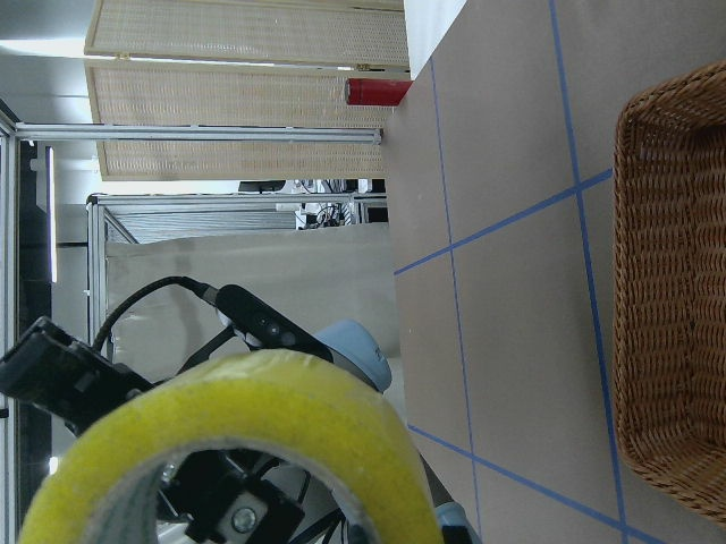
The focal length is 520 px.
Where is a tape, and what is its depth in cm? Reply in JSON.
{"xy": [280, 402], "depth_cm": 10.6}
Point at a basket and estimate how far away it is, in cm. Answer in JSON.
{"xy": [669, 365], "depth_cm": 48.3}
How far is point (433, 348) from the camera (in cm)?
115.7
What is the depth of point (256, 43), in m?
1.862
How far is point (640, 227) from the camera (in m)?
0.481
